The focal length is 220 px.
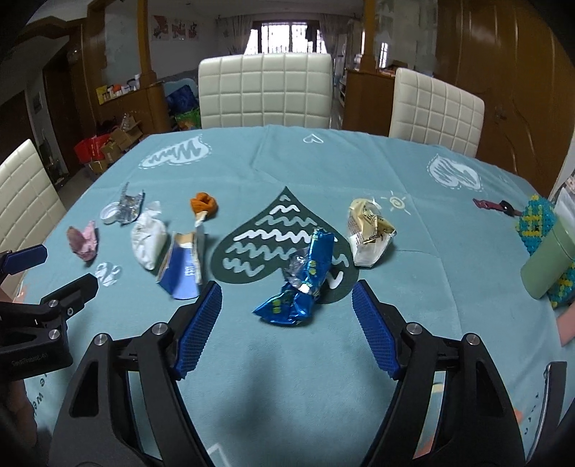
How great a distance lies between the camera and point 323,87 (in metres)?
0.52

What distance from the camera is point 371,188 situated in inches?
12.39

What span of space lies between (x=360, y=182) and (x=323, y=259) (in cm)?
19.2

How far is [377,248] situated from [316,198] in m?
0.12

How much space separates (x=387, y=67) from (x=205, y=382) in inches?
99.13

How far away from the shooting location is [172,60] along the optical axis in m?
2.64

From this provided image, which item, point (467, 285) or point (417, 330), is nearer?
point (417, 330)

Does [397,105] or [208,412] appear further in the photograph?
[397,105]

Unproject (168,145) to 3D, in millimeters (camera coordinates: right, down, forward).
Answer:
(-286, -207, 455)

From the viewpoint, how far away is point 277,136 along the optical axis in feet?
1.48

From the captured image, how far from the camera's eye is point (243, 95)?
1.822 ft

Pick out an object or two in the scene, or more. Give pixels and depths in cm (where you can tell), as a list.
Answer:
- cream wrapper (370, 230): 21.2 cm
- blue foil wrapper (302, 280): 17.2 cm
- green cup (550, 258)
- beaded mat (536, 222)

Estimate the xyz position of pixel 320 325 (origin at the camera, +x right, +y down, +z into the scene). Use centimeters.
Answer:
(2.8, 7.9, 17.3)

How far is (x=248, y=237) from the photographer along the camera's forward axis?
0.24m

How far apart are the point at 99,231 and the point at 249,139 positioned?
1.123ft

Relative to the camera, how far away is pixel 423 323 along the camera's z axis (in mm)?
165

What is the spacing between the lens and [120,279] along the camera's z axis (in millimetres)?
195

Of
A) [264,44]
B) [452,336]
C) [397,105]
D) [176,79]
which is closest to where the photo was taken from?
[452,336]
